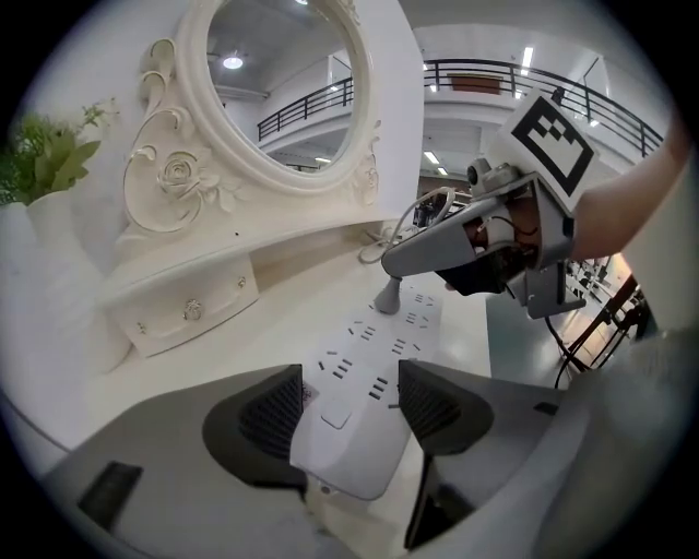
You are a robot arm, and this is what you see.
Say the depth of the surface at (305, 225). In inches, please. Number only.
9.8
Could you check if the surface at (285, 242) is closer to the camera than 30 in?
Yes
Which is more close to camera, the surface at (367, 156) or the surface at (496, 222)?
surface at (496, 222)
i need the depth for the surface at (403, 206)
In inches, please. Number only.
34.0
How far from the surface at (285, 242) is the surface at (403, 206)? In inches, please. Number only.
30.1
